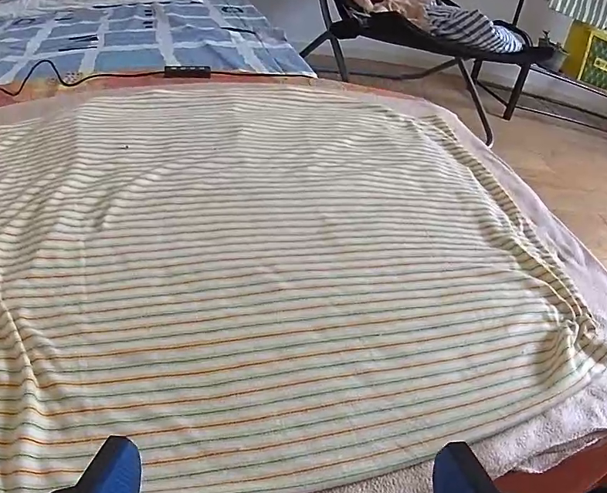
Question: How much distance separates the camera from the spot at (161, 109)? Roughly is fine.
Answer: Around 510 millimeters

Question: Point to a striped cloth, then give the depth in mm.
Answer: (249, 298), 314 millimeters

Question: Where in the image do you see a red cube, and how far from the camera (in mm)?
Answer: Red cube not visible

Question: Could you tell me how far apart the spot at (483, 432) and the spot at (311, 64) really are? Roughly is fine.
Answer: Around 1682 millimeters

